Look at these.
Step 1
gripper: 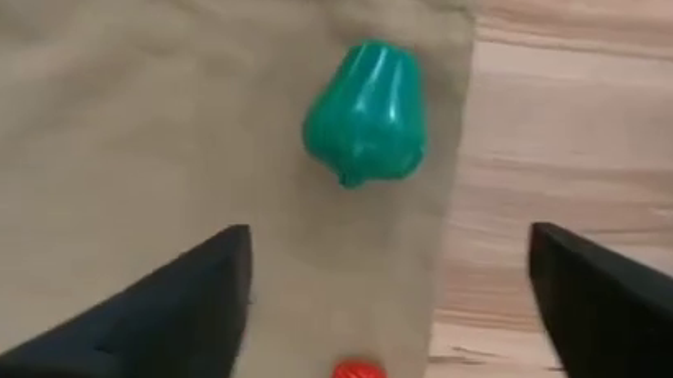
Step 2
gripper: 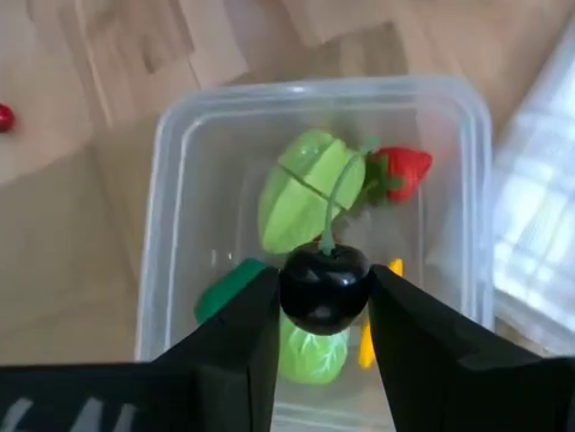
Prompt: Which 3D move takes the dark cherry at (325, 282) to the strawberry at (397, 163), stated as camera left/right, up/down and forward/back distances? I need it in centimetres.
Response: Right by 5.0 centimeters; up by 4.6 centimeters; forward by 11.9 centimeters

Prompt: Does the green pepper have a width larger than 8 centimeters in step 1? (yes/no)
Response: No

